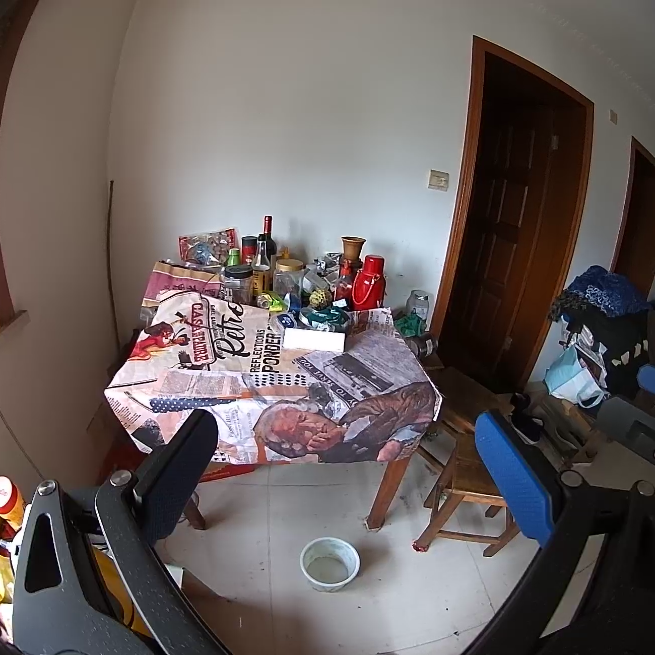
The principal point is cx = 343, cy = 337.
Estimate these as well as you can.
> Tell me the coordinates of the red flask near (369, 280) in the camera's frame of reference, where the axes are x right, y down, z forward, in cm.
(7.7, -14.2, 98.7)
